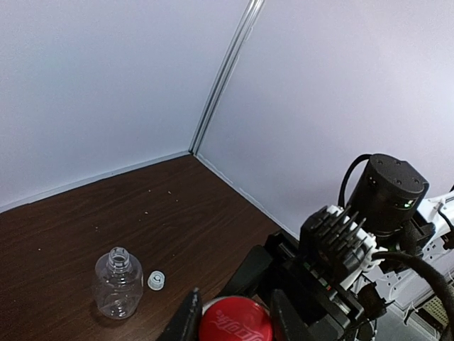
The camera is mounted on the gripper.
> If you removed whichever of the red cap located at (x=235, y=319) or the bottle located at (x=117, y=287) is further right in the image, which would remain?
The bottle
> Towing the white cap located at (x=157, y=280) and the red cap located at (x=235, y=319) away from the lens together, is the red cap located at (x=235, y=319) the trailing one?
Yes
> If this photo were rotated 90 degrees counterclockwise, would the bottle located at (x=117, y=287) be above or below the red cap located at (x=235, y=319)?
Below
> Which side of the frame, left or right, holds the white cap located at (x=157, y=280)?
Left
